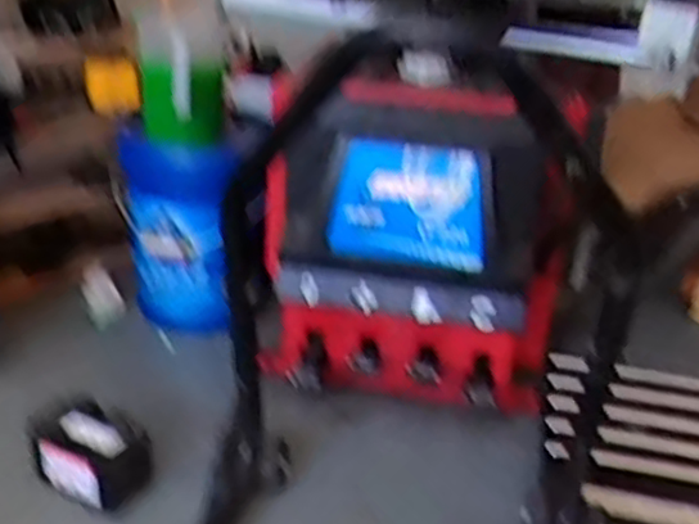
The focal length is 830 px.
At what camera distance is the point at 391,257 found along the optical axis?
1287mm

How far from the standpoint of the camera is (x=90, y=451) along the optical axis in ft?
3.658

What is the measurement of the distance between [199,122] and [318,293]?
0.392 metres

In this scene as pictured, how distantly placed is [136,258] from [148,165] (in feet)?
0.629

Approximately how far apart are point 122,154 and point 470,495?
86.8 cm

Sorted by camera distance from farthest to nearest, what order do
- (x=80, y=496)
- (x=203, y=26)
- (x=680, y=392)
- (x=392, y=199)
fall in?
(x=203, y=26), (x=680, y=392), (x=392, y=199), (x=80, y=496)

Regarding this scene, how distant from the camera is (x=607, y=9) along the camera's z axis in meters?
1.184

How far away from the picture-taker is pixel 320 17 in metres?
1.110

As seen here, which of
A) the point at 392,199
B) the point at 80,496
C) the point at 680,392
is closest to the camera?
the point at 80,496

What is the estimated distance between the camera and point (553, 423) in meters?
1.352

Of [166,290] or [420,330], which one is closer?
[420,330]

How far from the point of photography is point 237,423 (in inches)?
45.21

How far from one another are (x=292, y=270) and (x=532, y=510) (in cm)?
51.6

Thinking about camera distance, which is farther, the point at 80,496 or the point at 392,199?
the point at 392,199

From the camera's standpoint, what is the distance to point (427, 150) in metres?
1.228

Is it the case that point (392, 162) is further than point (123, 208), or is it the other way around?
point (123, 208)

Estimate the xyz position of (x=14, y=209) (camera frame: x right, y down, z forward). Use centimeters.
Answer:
(-74.0, -11.5, 182.6)

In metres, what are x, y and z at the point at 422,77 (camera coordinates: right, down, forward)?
(0.119, -0.302, 1.359)

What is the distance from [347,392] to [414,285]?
0.763 ft

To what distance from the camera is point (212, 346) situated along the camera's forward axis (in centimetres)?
154.4

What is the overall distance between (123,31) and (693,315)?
1.323m

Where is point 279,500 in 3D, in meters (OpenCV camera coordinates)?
(-0.098, 0.333, 1.154)

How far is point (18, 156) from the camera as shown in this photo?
1.793 m
